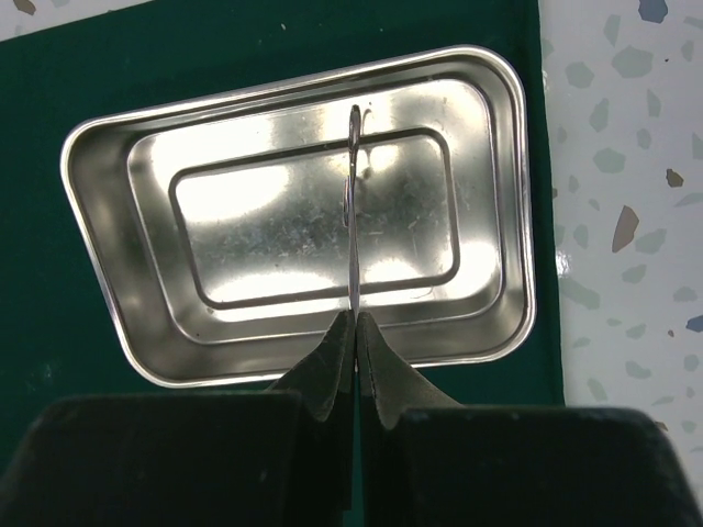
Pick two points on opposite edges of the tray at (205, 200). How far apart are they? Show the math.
Real span: about 23.8 cm
Edges: (98, 278), (527, 192)
Apparent span = sqrt((527 - 98)^2 + (278 - 192)^2) = 438 px
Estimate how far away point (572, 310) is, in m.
0.27
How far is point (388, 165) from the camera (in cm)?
25.3
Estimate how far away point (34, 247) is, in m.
0.29
